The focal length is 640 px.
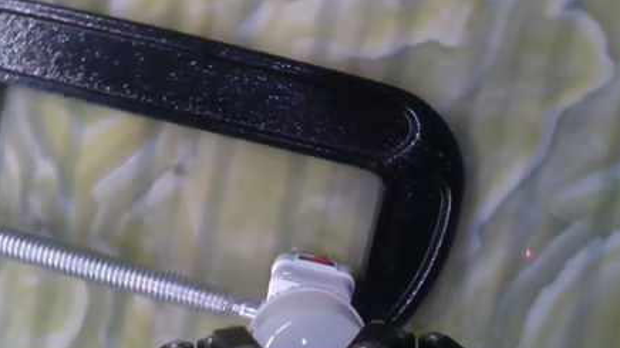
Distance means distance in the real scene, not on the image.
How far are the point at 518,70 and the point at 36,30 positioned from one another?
0.804ft

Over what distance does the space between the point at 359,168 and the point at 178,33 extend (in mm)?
114

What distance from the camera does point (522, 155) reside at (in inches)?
12.98

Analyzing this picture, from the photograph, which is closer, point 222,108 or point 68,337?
point 222,108

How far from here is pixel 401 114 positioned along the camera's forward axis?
31.8 cm

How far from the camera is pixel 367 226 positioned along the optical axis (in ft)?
1.112

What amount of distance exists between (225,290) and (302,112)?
0.335 feet

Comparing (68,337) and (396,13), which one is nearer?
(396,13)

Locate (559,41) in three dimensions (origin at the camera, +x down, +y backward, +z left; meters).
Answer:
(-0.067, -0.323, -0.127)

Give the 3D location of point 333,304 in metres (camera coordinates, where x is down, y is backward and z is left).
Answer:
(0.046, -0.226, -0.008)

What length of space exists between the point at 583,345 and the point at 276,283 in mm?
169

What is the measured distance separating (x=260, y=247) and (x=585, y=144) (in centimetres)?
17.6

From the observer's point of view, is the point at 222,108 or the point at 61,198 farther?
the point at 61,198

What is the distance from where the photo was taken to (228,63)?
32.1 cm

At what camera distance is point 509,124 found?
1.078ft

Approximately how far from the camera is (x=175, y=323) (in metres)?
0.348

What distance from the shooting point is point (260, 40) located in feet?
1.089

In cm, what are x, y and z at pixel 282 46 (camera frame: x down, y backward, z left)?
(-6.6, -33.2, 1.4)

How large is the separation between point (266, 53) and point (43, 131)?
0.125m

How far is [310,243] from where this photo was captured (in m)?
0.341

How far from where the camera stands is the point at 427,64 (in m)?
0.328
